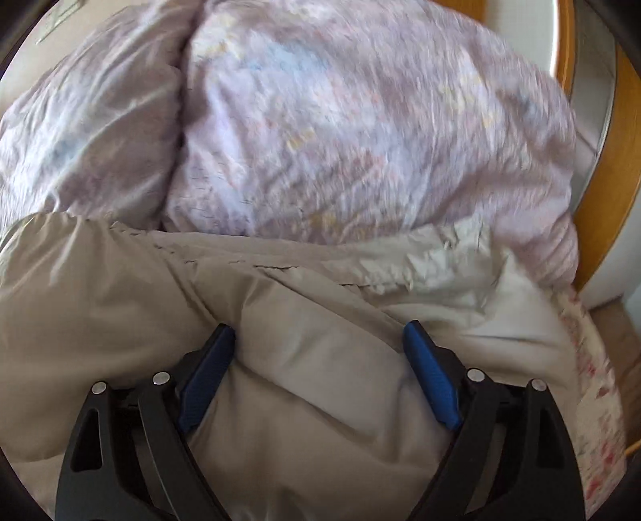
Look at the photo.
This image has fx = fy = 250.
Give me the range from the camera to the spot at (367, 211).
20.3 cm.
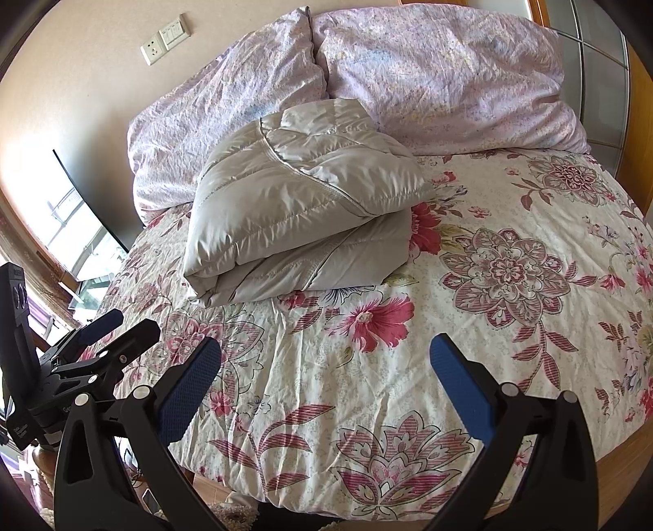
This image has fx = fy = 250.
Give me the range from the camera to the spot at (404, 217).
24.8 cm.
